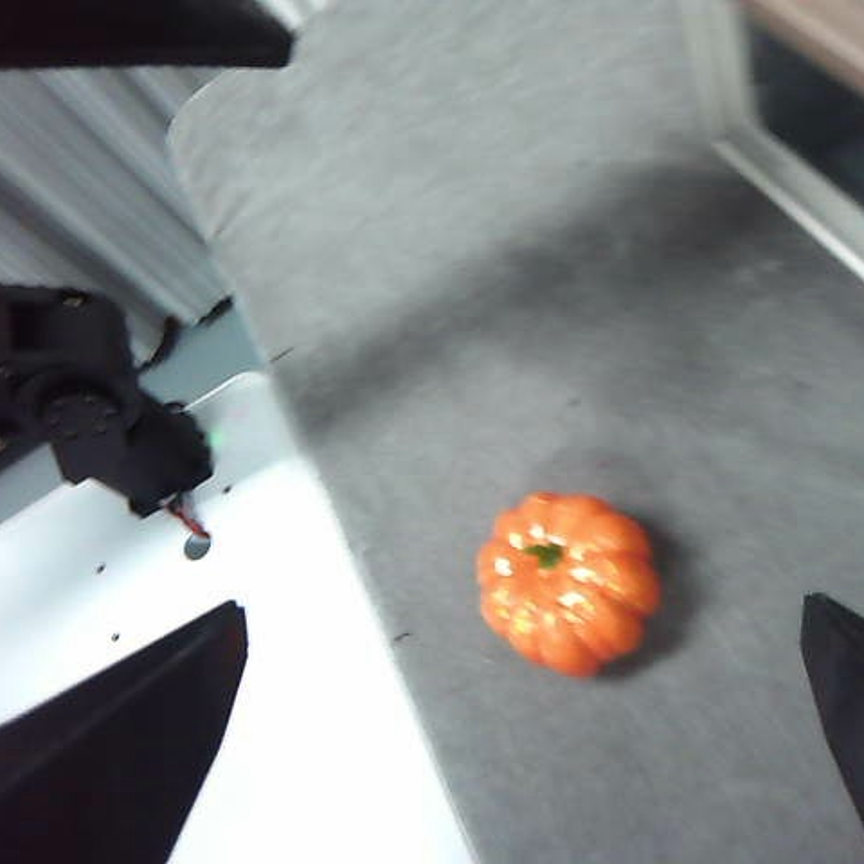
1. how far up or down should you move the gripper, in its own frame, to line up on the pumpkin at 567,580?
12.1 cm down
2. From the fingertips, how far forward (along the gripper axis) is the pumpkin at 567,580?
20.7 cm
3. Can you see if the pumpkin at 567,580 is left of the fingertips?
No
